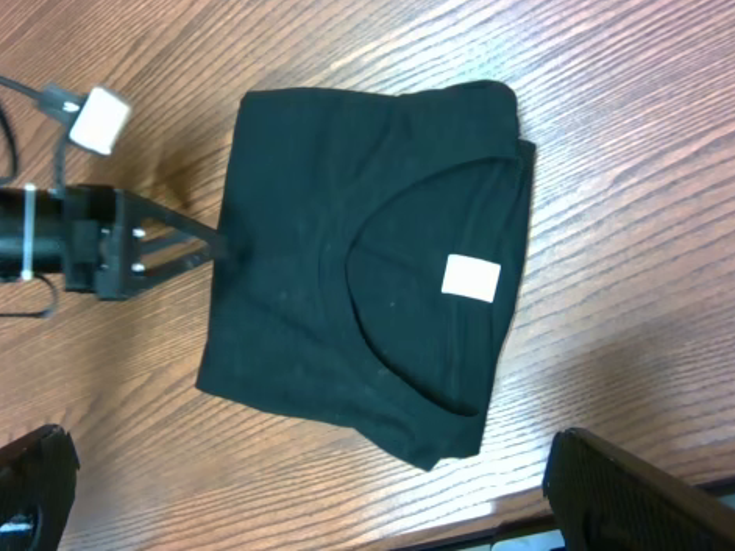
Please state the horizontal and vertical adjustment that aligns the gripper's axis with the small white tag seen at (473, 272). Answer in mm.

109 to the right / 74 down

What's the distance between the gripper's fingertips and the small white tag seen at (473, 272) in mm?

274

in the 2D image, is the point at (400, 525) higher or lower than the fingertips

lower

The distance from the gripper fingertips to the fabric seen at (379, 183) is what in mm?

278

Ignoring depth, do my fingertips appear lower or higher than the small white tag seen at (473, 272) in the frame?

lower

